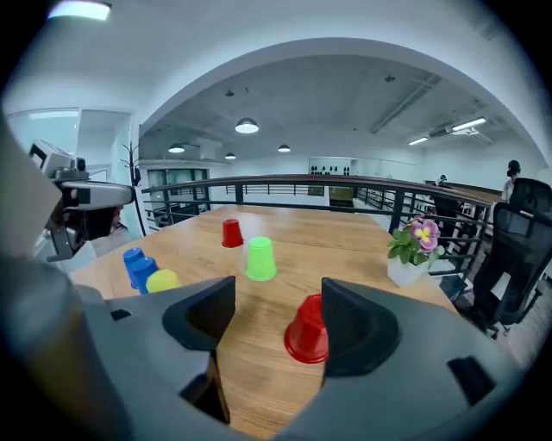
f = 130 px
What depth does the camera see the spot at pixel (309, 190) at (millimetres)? It's roughly 6361 millimetres from the lens.
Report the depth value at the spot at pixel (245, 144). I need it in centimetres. Around 601.4 centimetres.
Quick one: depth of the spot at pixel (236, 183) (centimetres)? Around 107.1 centimetres.
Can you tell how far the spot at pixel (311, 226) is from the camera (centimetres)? 55.4 centimetres, roughly.
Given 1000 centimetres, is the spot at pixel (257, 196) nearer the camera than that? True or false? True.
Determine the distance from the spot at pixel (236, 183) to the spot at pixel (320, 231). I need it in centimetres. Around 84.2 centimetres.
